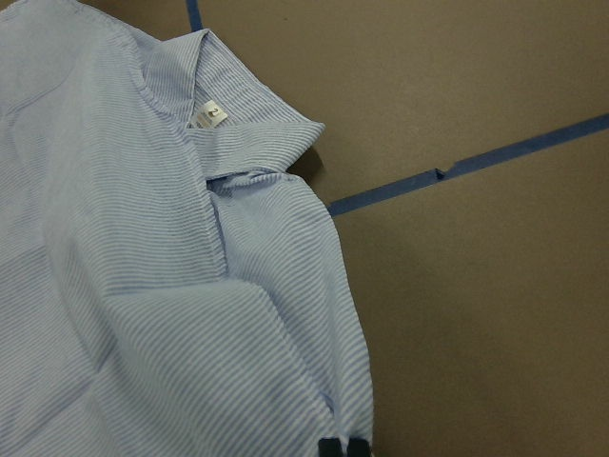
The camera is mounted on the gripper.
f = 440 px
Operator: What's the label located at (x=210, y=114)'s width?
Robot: 2.2 cm
